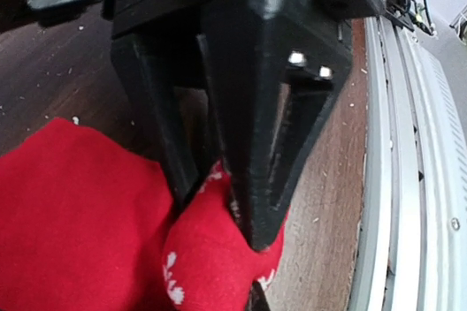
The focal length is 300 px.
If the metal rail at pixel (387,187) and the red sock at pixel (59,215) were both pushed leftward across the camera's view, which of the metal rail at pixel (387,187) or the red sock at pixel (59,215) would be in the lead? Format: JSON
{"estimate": "the red sock"}
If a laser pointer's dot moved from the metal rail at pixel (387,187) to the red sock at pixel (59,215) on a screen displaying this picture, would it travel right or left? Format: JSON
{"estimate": "left"}
